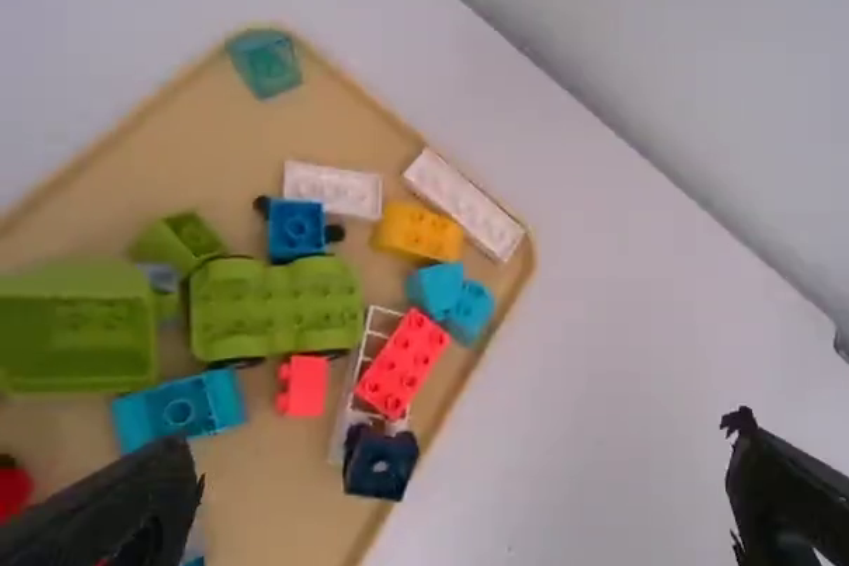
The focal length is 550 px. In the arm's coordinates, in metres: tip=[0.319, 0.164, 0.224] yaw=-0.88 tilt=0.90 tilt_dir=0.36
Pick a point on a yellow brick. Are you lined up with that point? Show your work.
Yellow brick: at (410, 228)
Going straight down, the gripper lands at: (299, 474)
Gap right in the picture: about 0.055 m
Gap up in the picture: about 0.153 m
Picture right, in the arm's axes = (cos(yaw), sin(yaw)) = (cos(-0.88), sin(-0.88)) = (0.637, -0.771)
Picture up, in the arm's axes = (-sin(yaw), cos(yaw)) = (0.771, 0.637)
Move = gap right * picture right + gap up * picture up = 0.055 * (0.637, -0.771) + 0.153 * (0.771, 0.637) = (0.153, 0.055) m
Target = tip + move = (0.319, 0.164) + (0.153, 0.055) = (0.472, 0.219) m
Length of the move = sqrt(0.153^2 + 0.055^2) = 0.163 m
Lined up (within 0.02 m)? 0.163 >= 0.02, so no
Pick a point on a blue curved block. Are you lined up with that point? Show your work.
Blue curved block: at (194, 406)
Going straight down, the gripper lands at: (299, 474)
Gap right in the picture: about -0.059 m
Gap up in the picture: about 0.032 m
Picture right, in the arm's axes = (cos(yaw), sin(yaw)) = (cos(-0.88), sin(-0.88)) = (0.637, -0.771)
Picture up, in the arm's axes = (-sin(yaw), cos(yaw)) = (0.771, 0.637)
Move = gap right * picture right + gap up * picture up = -0.059 * (0.637, -0.771) + 0.032 * (0.771, 0.637) = (-0.013, 0.066) m
Target = tip + move = (0.319, 0.164) + (-0.013, 0.066) = (0.306, 0.230) m
Length of the move = sqrt((-0.013)^2 + 0.066^2) = 0.067 m
Lined up (within 0.02 m)? 0.067 >= 0.02, so no
